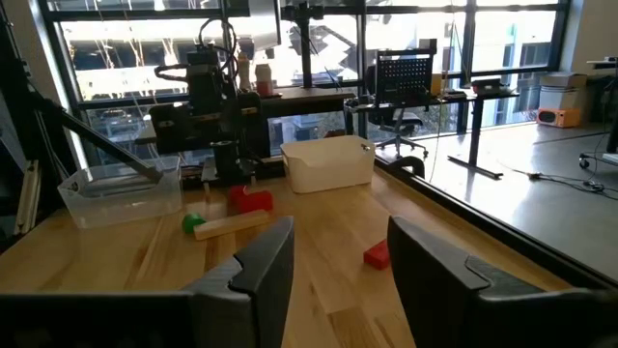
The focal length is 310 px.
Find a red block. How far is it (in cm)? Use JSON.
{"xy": [377, 256], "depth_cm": 40.8}
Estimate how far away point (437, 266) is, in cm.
7.1
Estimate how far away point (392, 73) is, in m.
2.433
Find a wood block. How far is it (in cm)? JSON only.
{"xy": [226, 225], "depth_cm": 51.9}
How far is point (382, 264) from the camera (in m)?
0.404
